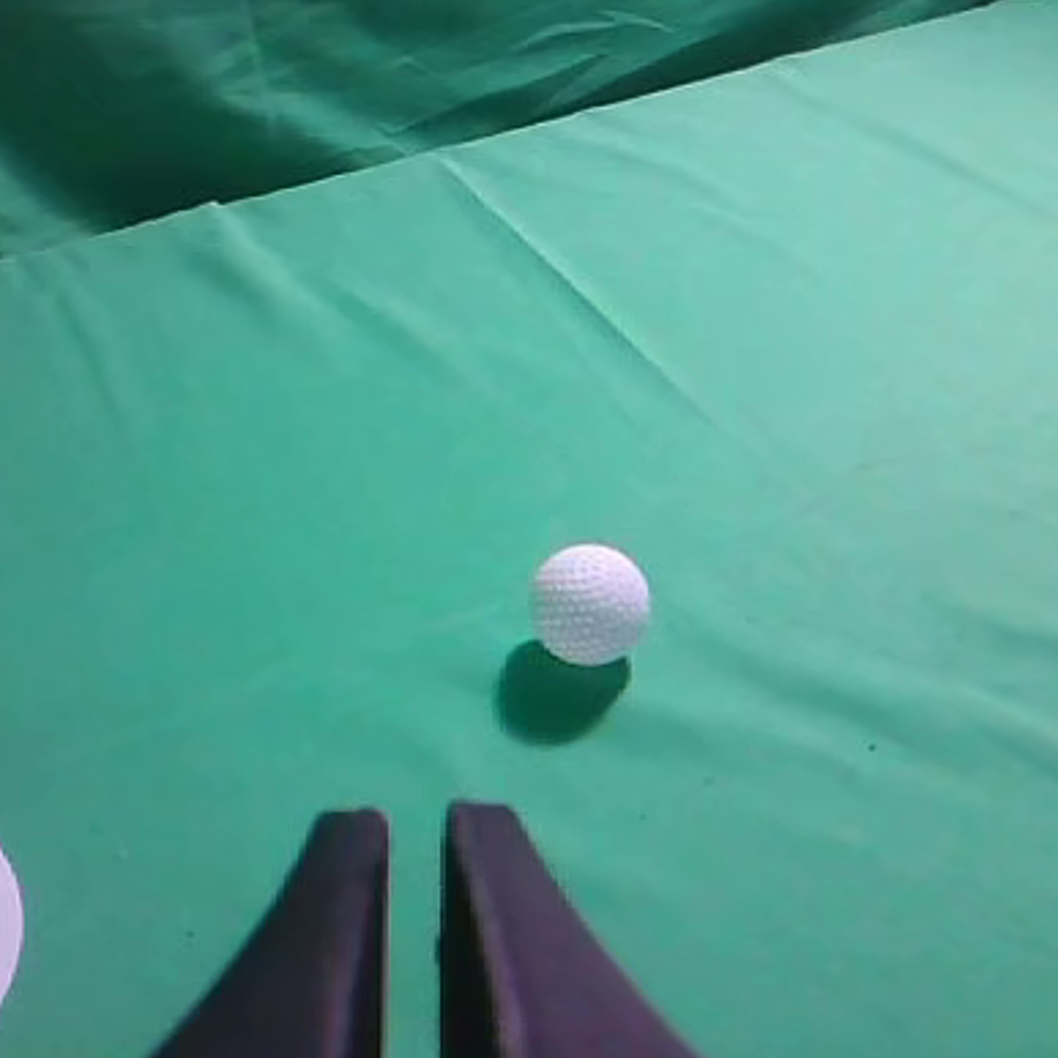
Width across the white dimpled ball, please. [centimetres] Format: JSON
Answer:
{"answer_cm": 3.7}
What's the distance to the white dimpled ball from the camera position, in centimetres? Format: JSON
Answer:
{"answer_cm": 43.0}
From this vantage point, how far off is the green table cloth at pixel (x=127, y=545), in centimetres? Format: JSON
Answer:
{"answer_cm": 52.6}
